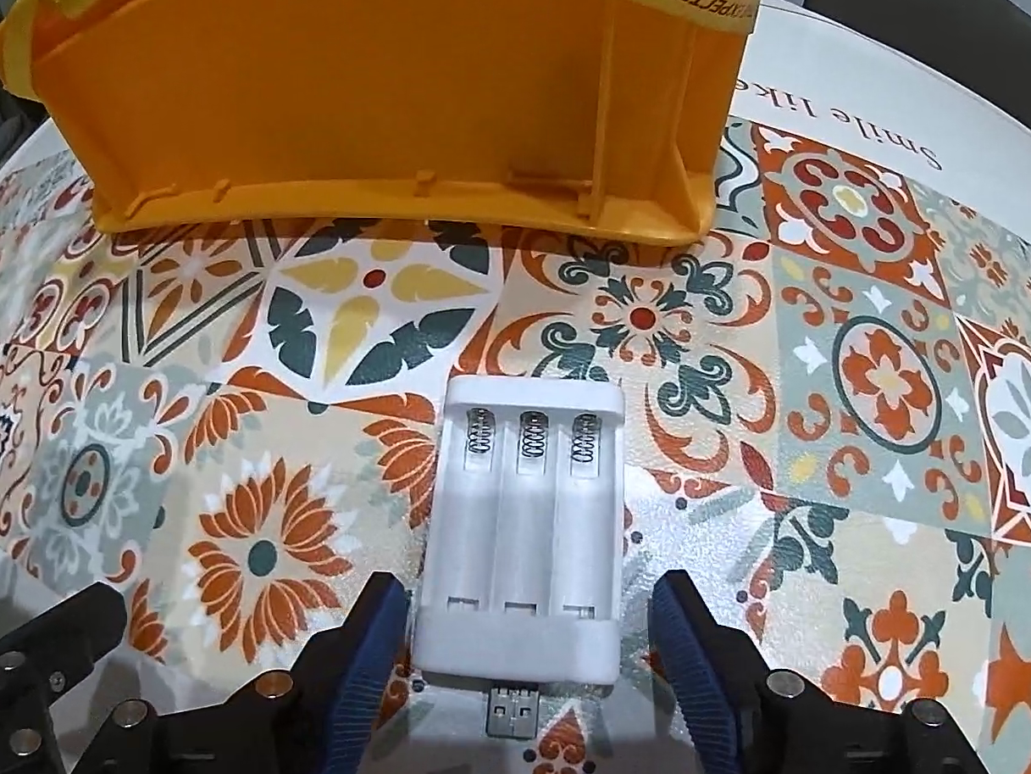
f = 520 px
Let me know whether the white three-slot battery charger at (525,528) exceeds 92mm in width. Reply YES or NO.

NO

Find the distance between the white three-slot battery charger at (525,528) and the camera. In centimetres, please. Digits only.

12.9

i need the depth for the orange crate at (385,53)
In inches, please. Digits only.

4.5

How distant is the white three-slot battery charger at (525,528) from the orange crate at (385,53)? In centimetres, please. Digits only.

14.1

